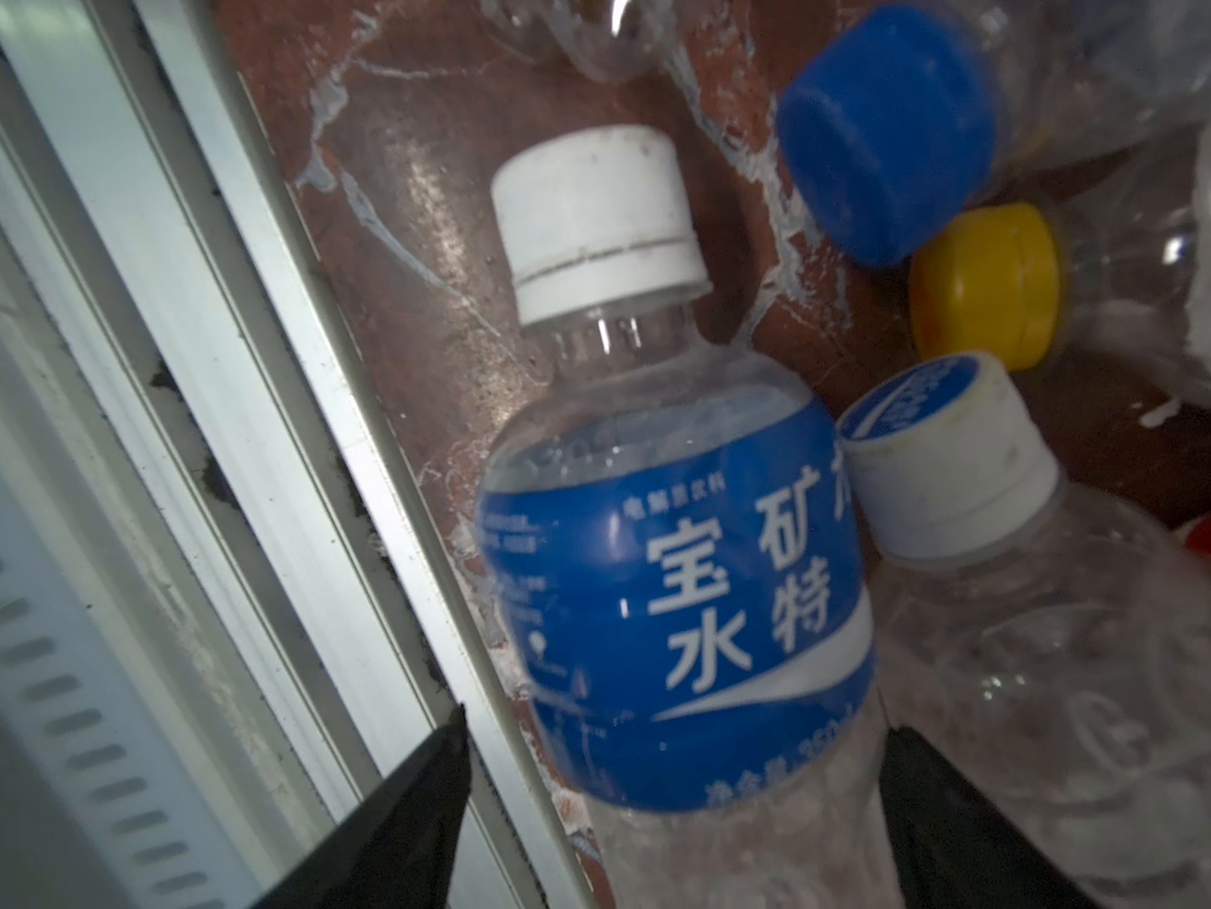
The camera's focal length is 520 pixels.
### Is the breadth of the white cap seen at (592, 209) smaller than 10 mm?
no

